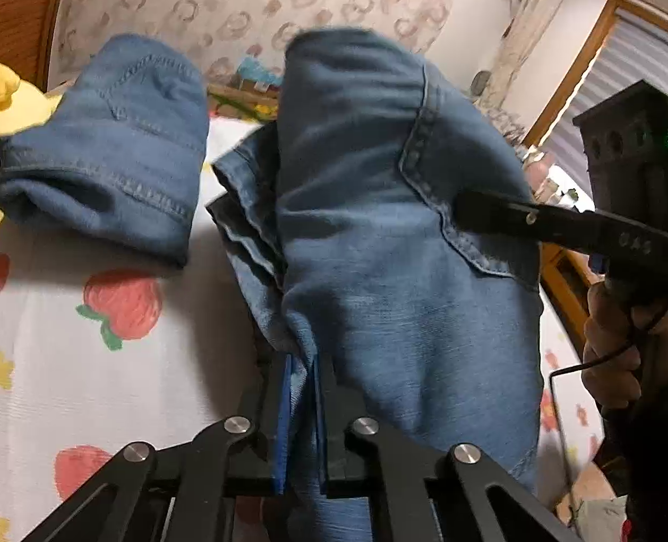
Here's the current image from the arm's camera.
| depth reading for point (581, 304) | 102.6 centimeters |
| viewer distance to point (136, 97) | 20.6 centimeters |
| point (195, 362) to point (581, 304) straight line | 137.7 centimeters |
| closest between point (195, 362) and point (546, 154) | point (195, 362) |
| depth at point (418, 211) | 12.9 centimeters |
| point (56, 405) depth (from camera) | 9.6 centimeters |
